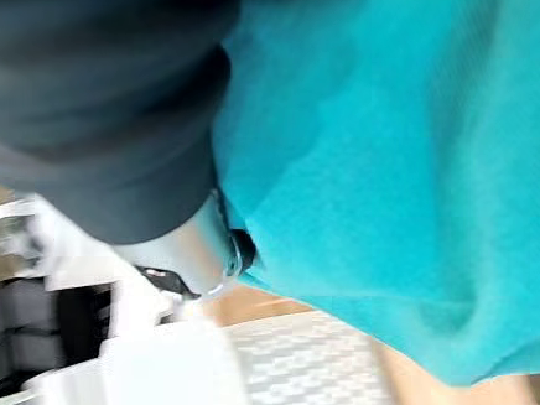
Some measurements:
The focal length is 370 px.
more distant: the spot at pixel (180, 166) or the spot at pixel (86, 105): The spot at pixel (180, 166)
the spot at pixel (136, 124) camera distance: 78 mm
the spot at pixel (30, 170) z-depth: 85 mm
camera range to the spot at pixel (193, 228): 113 mm
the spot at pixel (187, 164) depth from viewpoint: 97 mm
